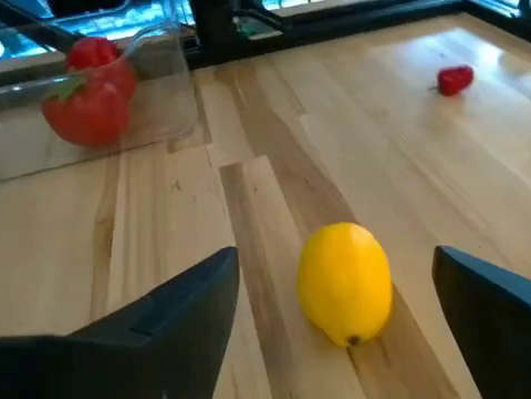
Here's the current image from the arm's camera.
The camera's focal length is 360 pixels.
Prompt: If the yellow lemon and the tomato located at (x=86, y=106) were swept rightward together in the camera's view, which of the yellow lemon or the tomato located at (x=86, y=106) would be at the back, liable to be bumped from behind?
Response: the tomato

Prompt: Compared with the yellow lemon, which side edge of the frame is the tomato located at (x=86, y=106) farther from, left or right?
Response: right

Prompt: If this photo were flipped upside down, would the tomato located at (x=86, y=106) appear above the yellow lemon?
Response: no

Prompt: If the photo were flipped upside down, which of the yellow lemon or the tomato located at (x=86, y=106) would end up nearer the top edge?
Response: the yellow lemon

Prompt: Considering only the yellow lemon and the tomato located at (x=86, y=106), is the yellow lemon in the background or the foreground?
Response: the foreground

